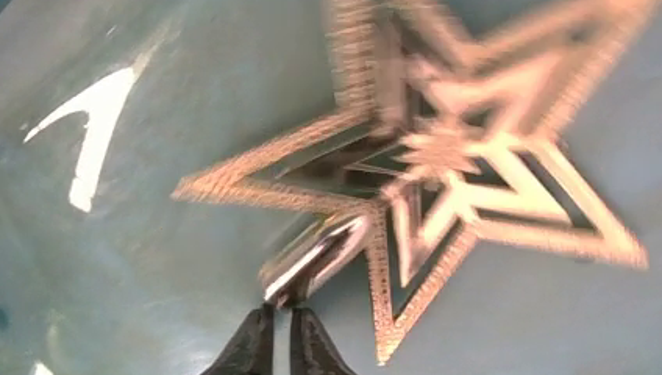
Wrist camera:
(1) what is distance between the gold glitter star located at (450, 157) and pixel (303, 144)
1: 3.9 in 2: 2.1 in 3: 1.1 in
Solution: 3: 1.1 in
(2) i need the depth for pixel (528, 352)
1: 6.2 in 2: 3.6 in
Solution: 1: 6.2 in
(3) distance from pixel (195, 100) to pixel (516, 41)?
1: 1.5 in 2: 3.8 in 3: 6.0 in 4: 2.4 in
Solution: 4: 2.4 in
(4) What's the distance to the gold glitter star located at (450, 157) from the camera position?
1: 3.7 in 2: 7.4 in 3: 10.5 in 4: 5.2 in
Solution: 4: 5.2 in
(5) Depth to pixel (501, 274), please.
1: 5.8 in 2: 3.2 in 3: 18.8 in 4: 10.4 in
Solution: 1: 5.8 in
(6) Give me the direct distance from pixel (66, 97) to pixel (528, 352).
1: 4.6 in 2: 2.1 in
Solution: 1: 4.6 in
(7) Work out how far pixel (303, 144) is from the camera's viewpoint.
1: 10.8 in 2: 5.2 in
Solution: 2: 5.2 in
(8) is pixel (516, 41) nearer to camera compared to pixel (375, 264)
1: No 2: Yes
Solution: 2: Yes
